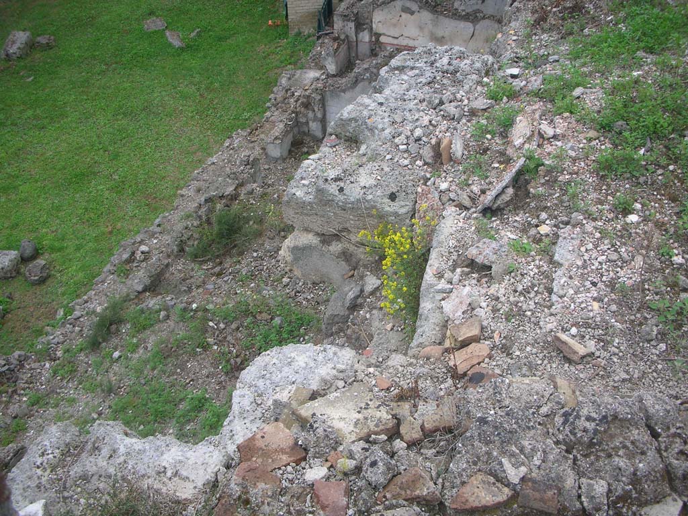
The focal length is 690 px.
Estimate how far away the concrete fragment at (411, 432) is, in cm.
233.1
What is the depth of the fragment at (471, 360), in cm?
268.8
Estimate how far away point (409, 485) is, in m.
2.095
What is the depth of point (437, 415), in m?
2.525
